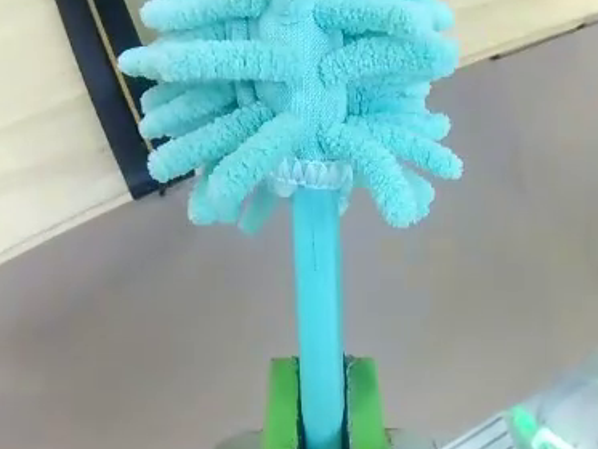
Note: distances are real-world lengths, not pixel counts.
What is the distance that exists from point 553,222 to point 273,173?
642 millimetres

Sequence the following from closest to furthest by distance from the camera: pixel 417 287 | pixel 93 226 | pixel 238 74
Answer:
pixel 238 74 → pixel 93 226 → pixel 417 287

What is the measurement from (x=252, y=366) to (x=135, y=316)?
12.9 centimetres

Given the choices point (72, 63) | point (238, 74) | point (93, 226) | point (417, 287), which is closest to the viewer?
point (238, 74)

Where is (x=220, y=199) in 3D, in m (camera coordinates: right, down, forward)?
(-0.014, -0.005, 0.104)

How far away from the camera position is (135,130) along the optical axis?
20.4 centimetres

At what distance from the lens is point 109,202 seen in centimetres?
21.8

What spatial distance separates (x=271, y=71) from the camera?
10.0 cm

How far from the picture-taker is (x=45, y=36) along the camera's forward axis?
0.680 ft

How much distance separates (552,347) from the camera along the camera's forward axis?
2.209 feet

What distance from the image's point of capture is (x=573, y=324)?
2.229 feet

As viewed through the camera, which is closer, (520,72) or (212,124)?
(212,124)

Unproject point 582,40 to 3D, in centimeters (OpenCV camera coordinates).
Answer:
(36.3, -24.1, 66.5)

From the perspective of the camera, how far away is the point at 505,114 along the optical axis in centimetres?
64.0

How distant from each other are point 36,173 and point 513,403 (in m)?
0.631

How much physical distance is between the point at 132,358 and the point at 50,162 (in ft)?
1.254

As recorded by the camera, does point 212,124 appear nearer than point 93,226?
Yes

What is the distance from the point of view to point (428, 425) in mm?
635

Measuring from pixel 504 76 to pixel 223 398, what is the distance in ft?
1.569

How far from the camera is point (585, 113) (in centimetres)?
66.9

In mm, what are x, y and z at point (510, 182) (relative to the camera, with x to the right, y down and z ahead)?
(245, -51, 645)

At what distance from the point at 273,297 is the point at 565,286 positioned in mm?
369

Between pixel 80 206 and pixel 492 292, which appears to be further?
pixel 492 292
